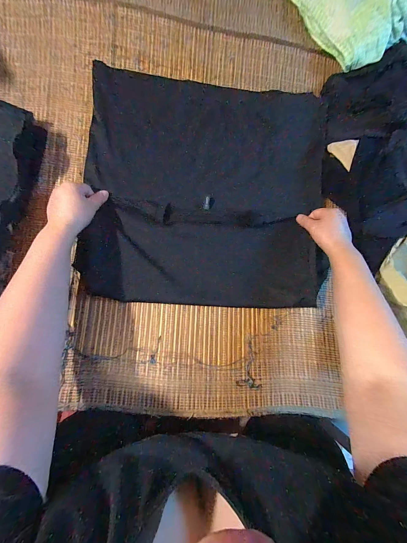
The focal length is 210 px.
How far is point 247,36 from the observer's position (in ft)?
1.461

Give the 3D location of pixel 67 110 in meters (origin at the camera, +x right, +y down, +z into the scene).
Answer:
(-0.263, -0.309, 0.414)

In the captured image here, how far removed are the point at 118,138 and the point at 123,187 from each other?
0.095 meters

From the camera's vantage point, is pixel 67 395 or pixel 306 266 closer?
pixel 67 395

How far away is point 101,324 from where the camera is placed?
37.9 centimetres

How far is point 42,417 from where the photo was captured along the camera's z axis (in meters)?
0.230

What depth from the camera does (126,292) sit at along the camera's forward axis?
0.394 m

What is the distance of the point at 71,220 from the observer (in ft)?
1.082

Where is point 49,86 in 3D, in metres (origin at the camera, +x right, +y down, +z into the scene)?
(-0.294, -0.354, 0.410)

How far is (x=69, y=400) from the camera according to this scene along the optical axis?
34.3cm

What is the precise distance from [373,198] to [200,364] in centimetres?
46.7

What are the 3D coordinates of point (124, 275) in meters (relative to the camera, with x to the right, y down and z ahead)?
(-0.146, 0.007, 0.398)

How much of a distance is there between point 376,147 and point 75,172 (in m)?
0.595

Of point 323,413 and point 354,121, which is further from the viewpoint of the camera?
point 354,121

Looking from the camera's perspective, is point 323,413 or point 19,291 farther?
point 323,413

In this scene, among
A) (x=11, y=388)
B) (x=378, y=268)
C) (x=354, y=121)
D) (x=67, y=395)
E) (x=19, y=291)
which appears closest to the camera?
(x=11, y=388)

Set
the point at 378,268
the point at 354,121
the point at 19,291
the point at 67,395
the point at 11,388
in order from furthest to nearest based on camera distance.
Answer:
1. the point at 354,121
2. the point at 378,268
3. the point at 67,395
4. the point at 19,291
5. the point at 11,388

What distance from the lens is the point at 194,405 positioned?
1.197 feet

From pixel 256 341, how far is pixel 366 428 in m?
0.186

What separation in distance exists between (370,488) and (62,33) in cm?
83.3

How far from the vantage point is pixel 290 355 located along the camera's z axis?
0.400 meters

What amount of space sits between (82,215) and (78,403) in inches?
11.96

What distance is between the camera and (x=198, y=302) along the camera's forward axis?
0.405m
